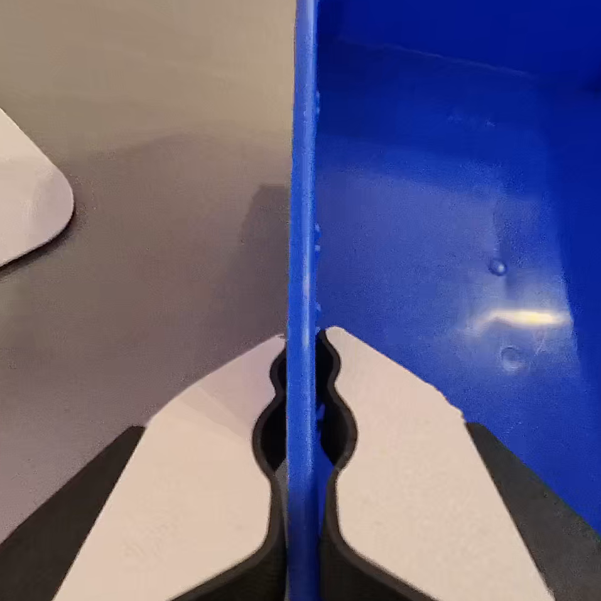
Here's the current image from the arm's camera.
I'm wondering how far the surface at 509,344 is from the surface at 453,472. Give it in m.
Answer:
0.151 m
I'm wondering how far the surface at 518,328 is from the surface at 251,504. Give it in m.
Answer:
0.181 m
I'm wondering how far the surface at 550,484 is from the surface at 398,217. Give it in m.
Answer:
0.131 m
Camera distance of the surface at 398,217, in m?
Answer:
0.239 m
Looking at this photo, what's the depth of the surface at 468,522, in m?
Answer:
0.070 m
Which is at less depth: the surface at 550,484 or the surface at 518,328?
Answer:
the surface at 550,484
